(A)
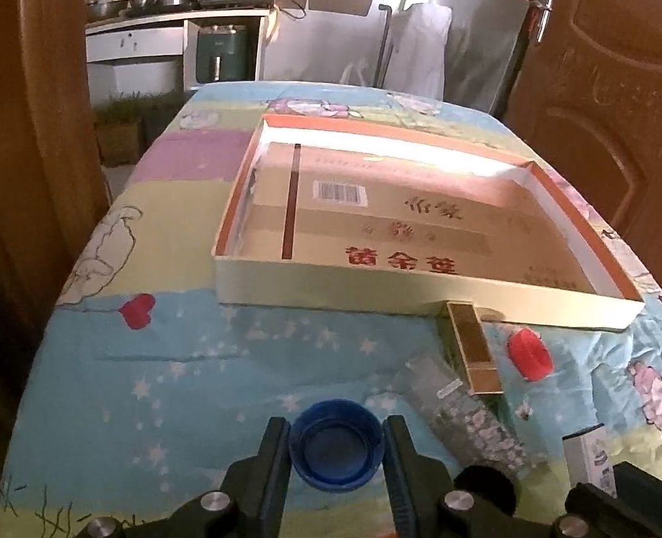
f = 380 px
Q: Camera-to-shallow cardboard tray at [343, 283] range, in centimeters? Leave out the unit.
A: 19.9
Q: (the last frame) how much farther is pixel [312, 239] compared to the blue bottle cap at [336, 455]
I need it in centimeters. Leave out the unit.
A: 14.3
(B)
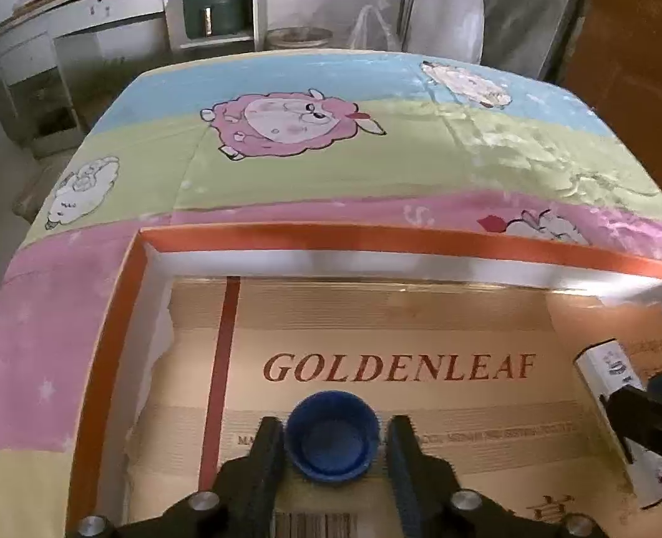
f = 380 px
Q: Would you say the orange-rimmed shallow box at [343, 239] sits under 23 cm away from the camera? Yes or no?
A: Yes
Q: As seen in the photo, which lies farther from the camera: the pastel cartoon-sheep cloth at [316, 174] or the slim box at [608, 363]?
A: pastel cartoon-sheep cloth
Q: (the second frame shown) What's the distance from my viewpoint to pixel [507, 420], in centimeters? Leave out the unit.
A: 12.7
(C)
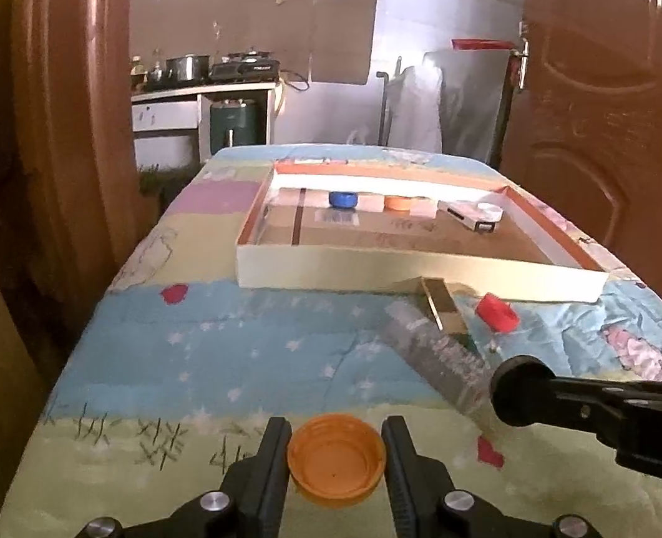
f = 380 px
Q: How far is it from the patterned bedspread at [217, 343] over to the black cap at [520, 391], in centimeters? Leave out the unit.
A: 16.2
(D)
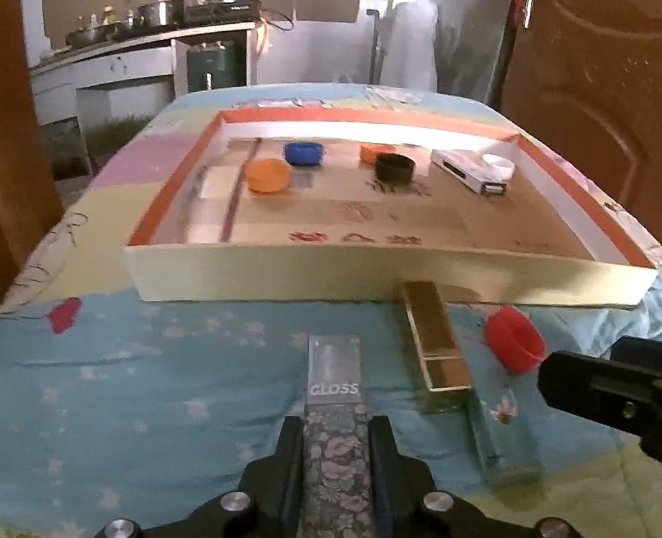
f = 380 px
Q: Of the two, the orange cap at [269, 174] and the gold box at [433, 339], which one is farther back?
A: orange cap
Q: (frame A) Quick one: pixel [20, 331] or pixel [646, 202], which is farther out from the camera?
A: pixel [646, 202]
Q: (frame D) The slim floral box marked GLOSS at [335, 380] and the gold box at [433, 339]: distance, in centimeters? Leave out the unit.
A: 4.9
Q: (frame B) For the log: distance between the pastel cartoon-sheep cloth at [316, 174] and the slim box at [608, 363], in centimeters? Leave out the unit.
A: 18.4
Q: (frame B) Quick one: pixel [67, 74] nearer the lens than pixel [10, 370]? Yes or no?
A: No
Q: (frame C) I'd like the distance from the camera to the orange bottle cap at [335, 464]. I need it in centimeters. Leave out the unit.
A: 10.5
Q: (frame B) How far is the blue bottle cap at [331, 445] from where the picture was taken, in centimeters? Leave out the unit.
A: 11.3
